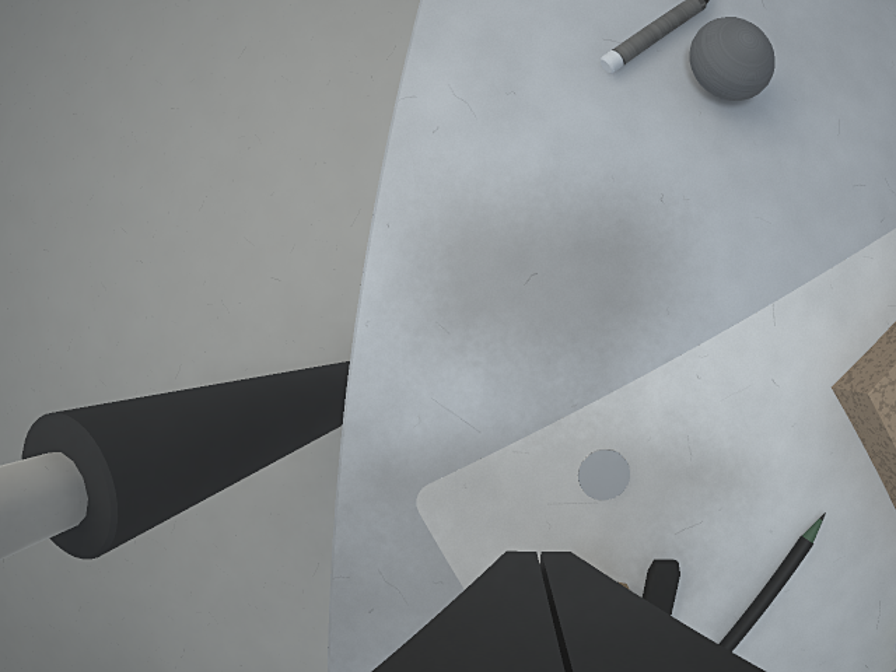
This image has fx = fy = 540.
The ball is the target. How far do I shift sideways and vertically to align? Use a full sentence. The lateral and vertical move bringing the gripper in line with the ball is 3.8 inches to the right and 6.9 inches up.
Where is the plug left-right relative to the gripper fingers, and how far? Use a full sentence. The side-to-side move that centers the gripper on the plug is 2.8 inches to the right.
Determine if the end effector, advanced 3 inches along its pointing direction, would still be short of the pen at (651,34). yes
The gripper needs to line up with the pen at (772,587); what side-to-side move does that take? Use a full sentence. The lateral shift required before the jaws line up with the pen at (772,587) is 5.2 inches to the right.
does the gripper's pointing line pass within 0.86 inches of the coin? no
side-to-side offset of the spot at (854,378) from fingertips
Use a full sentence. The lateral shift required before the jaws line up with the spot at (854,378) is 6.6 inches to the right.
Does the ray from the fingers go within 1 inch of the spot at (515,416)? yes
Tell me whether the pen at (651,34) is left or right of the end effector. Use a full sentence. From the hand's current position, the pen at (651,34) is to the right.
